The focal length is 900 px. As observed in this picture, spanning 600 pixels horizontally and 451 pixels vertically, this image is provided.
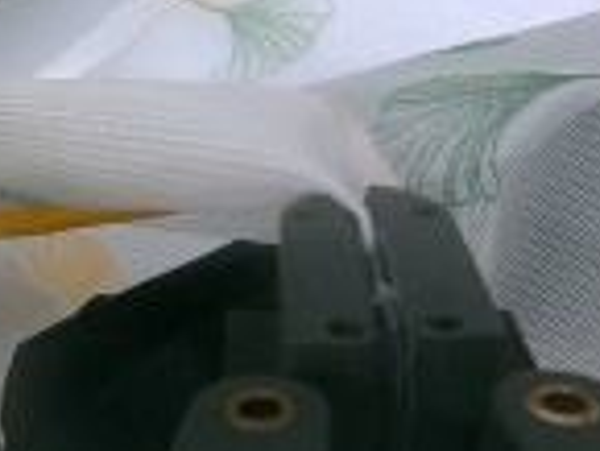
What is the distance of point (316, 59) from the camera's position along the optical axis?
0.886 feet

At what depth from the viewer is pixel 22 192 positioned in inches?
6.46

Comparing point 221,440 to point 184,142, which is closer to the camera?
point 221,440

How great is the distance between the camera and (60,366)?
0.396ft

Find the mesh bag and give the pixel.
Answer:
(88, 159)

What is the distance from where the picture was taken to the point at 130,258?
0.224 metres

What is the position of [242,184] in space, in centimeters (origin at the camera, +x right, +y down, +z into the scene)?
(-0.9, -0.6, 13.6)

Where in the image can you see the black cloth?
(109, 353)

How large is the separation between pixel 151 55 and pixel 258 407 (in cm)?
22.5

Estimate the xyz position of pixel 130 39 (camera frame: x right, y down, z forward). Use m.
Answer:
(-0.055, -0.061, 0.291)

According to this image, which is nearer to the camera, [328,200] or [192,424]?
[192,424]

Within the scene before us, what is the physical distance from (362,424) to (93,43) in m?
0.238

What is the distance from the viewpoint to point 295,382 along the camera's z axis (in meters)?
0.075

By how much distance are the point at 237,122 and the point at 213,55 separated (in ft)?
0.449

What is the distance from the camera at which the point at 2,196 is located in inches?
6.57

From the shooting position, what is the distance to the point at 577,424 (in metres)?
0.069

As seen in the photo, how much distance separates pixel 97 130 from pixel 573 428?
0.351ft

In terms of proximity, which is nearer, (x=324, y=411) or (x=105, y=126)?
(x=324, y=411)

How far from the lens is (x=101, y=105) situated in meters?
0.158
